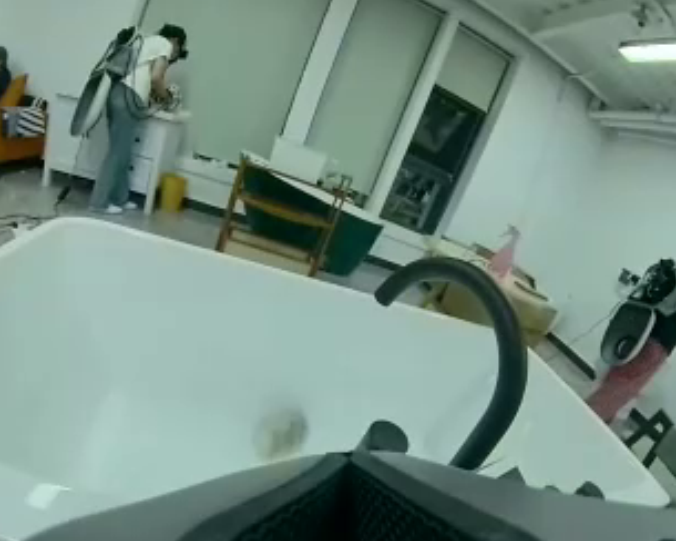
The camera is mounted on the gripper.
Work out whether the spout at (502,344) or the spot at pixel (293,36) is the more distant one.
The spot at pixel (293,36).
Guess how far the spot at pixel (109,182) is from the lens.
About 202.7 centimeters.
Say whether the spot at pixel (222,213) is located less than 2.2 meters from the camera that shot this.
No.
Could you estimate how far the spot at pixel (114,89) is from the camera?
About 179.1 centimeters.
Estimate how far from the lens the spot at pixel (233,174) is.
About 289.4 centimeters.
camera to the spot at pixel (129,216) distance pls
About 223.4 centimeters.
